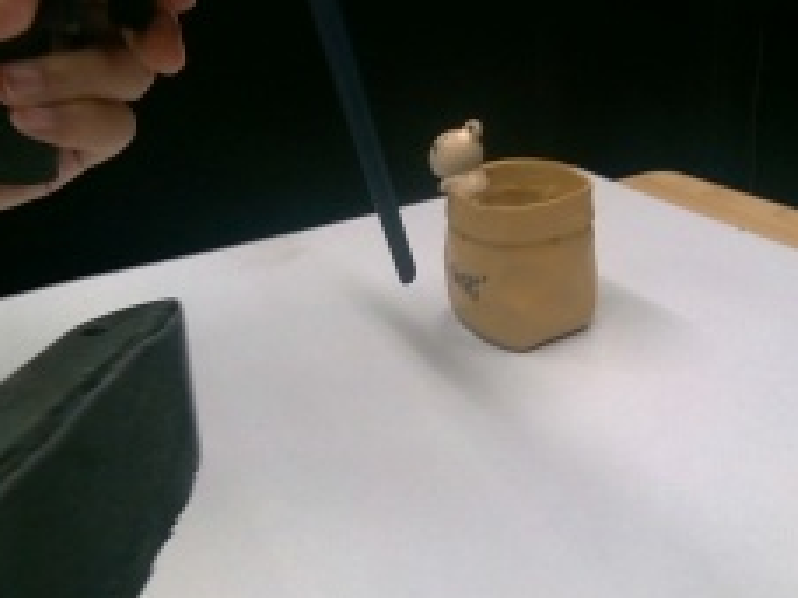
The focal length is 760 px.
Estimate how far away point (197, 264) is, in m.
0.519
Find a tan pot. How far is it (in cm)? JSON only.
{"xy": [519, 250], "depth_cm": 35.8}
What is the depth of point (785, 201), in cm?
152.8
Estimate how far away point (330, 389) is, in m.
0.360
